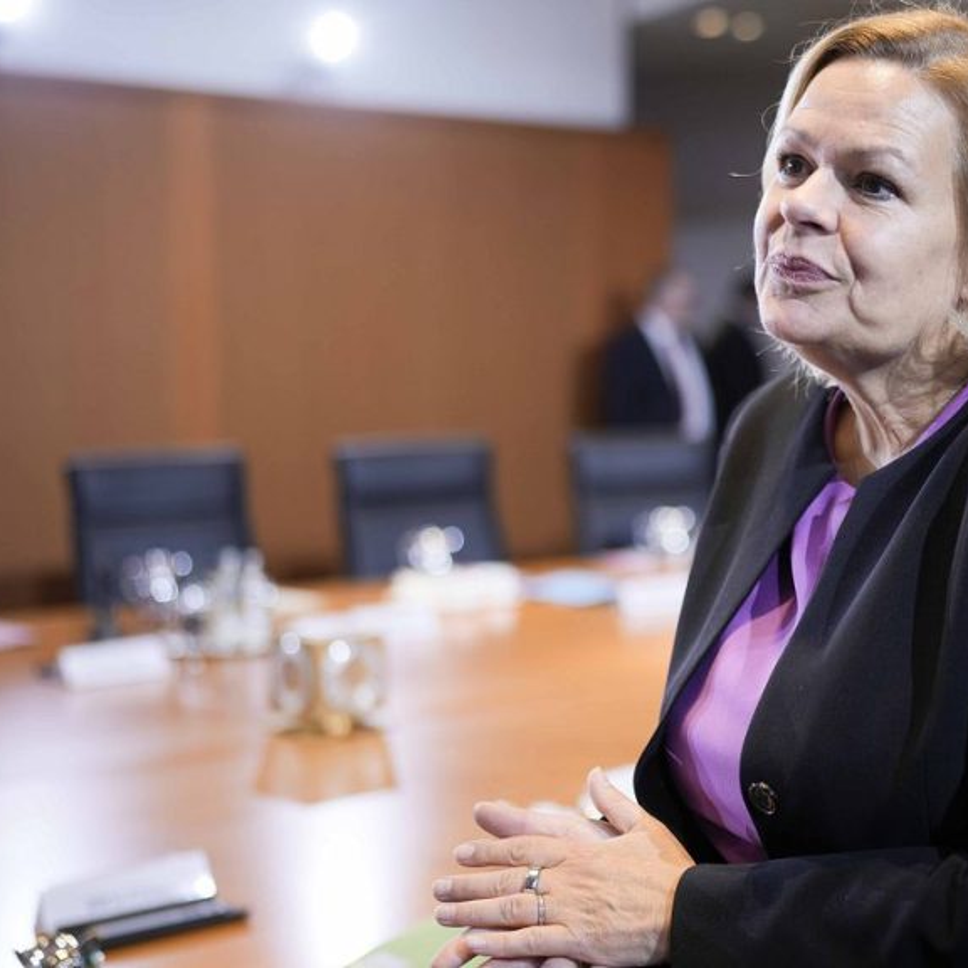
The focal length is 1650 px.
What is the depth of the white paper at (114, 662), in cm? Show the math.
Endpoints: (55, 669), (171, 656)
True size ≈ 20.8 cm
Size in the image = √((171 - 55)² + (669 - 656)²) = 117 px
Depth = focal length × true size / size in the image = 1650 × 20.8 / 117 = 293.3 cm
